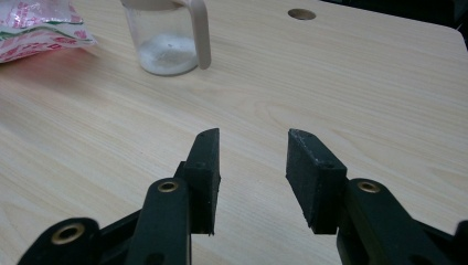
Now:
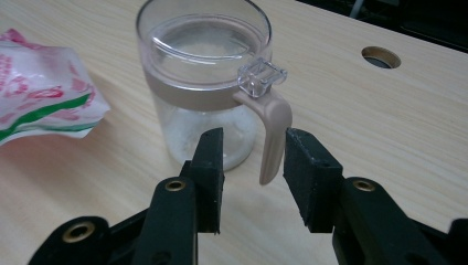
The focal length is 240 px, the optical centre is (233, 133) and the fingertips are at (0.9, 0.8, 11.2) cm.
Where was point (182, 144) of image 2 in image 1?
[151, 61]
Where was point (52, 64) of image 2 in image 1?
[55, 2]
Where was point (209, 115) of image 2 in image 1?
[161, 16]
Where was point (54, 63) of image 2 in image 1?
[57, 2]
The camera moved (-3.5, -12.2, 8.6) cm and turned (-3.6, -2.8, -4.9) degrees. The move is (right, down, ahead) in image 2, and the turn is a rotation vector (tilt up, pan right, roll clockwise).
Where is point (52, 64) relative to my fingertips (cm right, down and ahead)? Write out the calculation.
In image 1: (55, 2)
Lens distortion: small
Corrected for the turn = (55, 2) rotated by (3.6, 2.8, 4.9) degrees = (79, -28)
Parallax in y = -28 − 64 = -92 px
Pixels from centre = -28 − 133 = -161 px
Depth = (focal length × move down − pixels from centre × move ahead) ÷ parallax = (240 × (-12.2) − (-161) × 8.6) ÷ (-92) = (-2928 − (-1384.6)) ÷ (-92) = -1543.4 ÷ (-92) = 16.8 cm
Right of the camera = (x − centre x) × depth ÷ focal length = (52 − 233) × 16.8 ÷ 240 = -12.7 cm
Down from the camera = (y − centre y) × depth ÷ focal length = (64 − 133) × 16.8 ÷ 240 = -4.8 cm
Offset = (right, down, depth) − fingertips = (-12.7, -4.8, 16.8) − (0.9, 0.8, 11.2) = (-13.6, -5.6, 5.6) cm
Would the fingertips close on that exact spot? no
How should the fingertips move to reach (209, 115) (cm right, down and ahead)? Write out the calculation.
In image 1: (161, 16)
Lens distortion: small
Corrected for the turn = (161, 16) rotated by (3.6, 2.8, 4.9) degrees = (182, -7)
Parallax in y = -7 − 115 = -122 px
Pixels from centre = -7 − 133 = -140 px
Depth = (focal length × move down − pixels from centre × move ahead) ÷ parallax = (240 × (-12.2) − (-140) × 8.6) ÷ (-122) = (-2928 − (-1204)) ÷ (-122) = -1724 ÷ (-122) = 14.1 cm
Right of the camera = (x − centre x) × depth ÷ focal length = (209 − 233) × 14.1 ÷ 240 = -1.4 cm
Down from the camera = (y − centre y) × depth ÷ focal length = (115 − 133) × 14.1 ÷ 240 = -1.1 cm
Offset = (right, down, depth) − fingertips = (-1.4, -1.1, 14.1) − (0.9, 0.8, 11.2) = (-2.3, -1.9, 2.9) cm
Would the fingertips close on that exact spot? no
